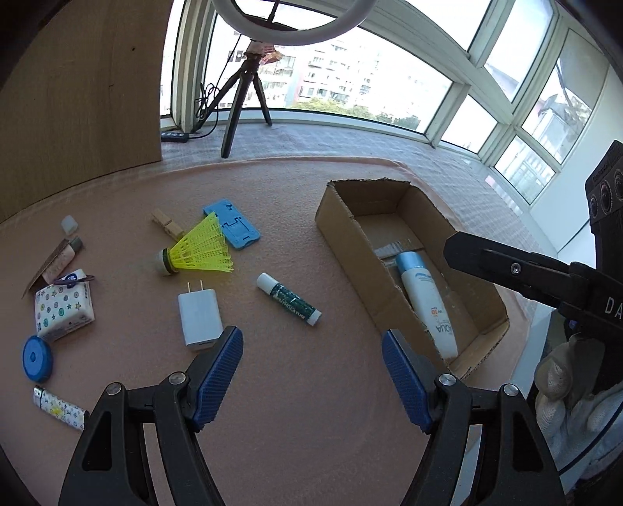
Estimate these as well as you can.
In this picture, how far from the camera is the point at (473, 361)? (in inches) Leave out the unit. 7.5
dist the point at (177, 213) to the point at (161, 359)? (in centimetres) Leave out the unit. 17.8
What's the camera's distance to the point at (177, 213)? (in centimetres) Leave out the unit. 25.9
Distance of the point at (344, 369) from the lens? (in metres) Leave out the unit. 0.208
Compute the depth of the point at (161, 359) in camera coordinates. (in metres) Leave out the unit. 0.164
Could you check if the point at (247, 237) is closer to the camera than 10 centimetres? nope
